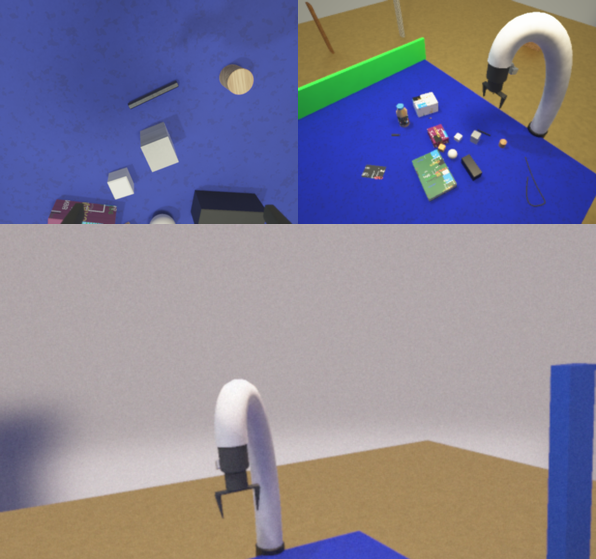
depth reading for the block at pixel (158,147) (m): 0.292
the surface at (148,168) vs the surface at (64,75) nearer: surface at (64,75)
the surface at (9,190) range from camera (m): 0.354
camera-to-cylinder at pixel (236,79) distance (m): 0.284
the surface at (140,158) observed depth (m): 0.347
